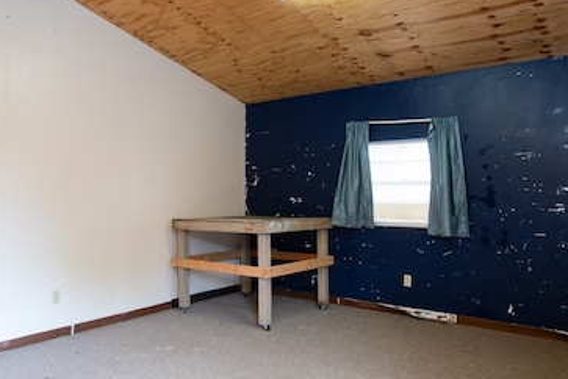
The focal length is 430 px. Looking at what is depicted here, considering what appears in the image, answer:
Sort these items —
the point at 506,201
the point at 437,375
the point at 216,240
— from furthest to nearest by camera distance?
the point at 216,240 → the point at 506,201 → the point at 437,375

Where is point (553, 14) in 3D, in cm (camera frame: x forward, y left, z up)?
(330, -172, 112)

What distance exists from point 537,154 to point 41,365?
4.11m

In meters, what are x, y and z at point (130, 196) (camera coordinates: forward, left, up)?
(3.88, 1.44, -0.07)

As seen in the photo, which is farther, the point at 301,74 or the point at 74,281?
the point at 301,74

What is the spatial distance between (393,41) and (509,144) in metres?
1.31

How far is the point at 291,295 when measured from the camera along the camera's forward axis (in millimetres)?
5006

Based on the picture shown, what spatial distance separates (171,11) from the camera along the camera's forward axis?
11.7 ft

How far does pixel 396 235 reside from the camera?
14.7ft

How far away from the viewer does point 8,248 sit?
2882 mm

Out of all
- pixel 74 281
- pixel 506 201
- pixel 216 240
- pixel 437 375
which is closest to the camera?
pixel 437 375

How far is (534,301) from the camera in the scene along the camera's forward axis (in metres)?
3.82

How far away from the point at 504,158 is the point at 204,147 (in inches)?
112

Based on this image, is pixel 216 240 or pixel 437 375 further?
pixel 216 240

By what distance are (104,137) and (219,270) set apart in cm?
157

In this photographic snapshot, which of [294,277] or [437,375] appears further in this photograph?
[294,277]

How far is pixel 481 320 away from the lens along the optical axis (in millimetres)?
4006

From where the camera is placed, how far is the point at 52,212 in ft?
10.5

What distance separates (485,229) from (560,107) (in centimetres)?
108

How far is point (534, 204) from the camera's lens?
3.88m

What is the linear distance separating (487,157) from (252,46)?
7.42 feet

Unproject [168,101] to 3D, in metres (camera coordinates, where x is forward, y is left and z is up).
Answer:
(4.38, 1.20, 0.88)

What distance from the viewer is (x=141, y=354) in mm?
2867
